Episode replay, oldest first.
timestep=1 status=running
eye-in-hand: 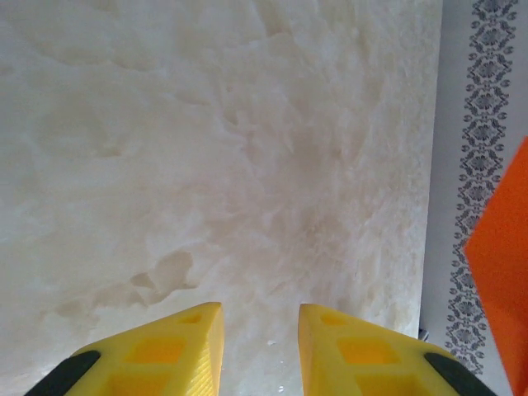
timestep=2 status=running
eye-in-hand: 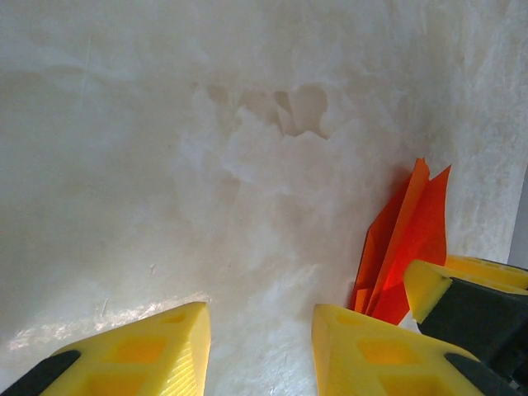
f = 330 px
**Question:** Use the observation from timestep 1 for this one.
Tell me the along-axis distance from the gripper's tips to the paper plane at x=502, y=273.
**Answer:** about 5.2 inches

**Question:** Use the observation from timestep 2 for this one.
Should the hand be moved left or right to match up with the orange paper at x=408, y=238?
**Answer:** right

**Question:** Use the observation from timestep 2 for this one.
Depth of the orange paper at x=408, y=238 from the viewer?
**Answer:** about 9.8 inches

